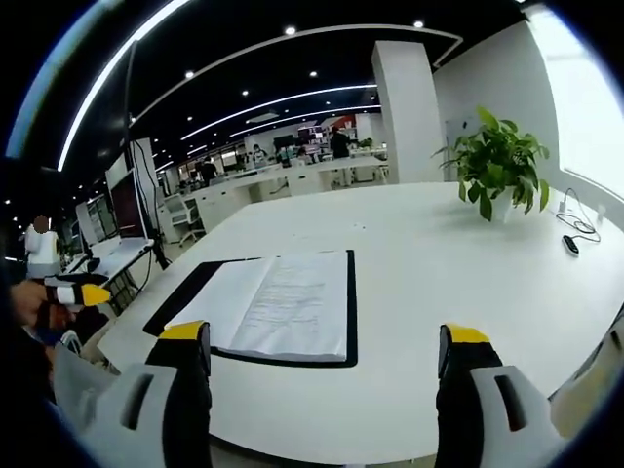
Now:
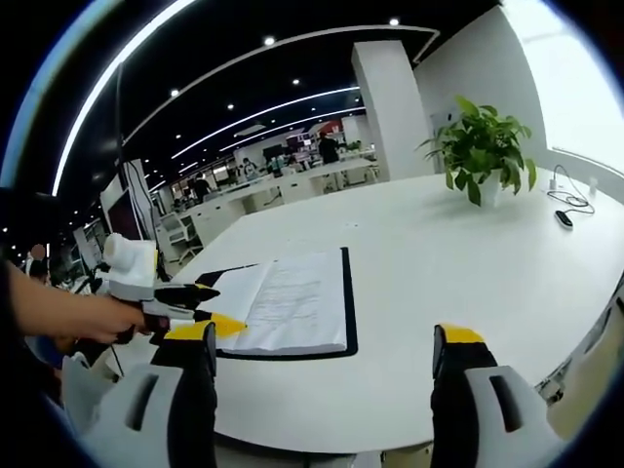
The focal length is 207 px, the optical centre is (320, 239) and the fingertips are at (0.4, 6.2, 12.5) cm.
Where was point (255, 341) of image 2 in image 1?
[253, 343]
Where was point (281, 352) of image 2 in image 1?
[279, 357]
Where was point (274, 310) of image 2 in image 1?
[274, 311]
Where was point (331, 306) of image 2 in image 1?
[333, 313]
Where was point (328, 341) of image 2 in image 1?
[328, 350]
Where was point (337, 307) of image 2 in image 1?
[340, 315]
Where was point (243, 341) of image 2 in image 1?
[239, 341]
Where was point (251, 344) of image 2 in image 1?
[248, 345]
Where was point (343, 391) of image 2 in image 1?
[341, 402]
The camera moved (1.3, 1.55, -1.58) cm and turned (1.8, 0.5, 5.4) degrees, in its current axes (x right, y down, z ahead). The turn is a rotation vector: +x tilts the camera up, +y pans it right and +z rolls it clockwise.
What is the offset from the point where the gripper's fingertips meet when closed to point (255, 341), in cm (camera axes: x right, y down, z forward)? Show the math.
Match in image 1: (253, 343)
Lens distortion: too large to triangulate
Depth ≈ 29.0 cm
Right of the camera ≈ -10.4 cm
Down from the camera ≈ 16.5 cm
Offset = (right, down, depth) - fingertips = (-10.4, 16.5, 29.0) - (0.4, 6.2, 12.5) = (-10.8, 10.3, 16.5) cm
Between the fingers? no
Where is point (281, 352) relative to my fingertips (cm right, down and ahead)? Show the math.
Match in image 1: (279, 357)
Lens distortion: too large to triangulate
Depth ≈ 26.9 cm
Right of the camera ≈ -5.8 cm
Down from the camera ≈ 16.8 cm
Offset = (right, down, depth) - fingertips = (-5.8, 16.8, 26.9) - (0.4, 6.2, 12.5) = (-6.2, 10.6, 14.4) cm
Between the fingers? no
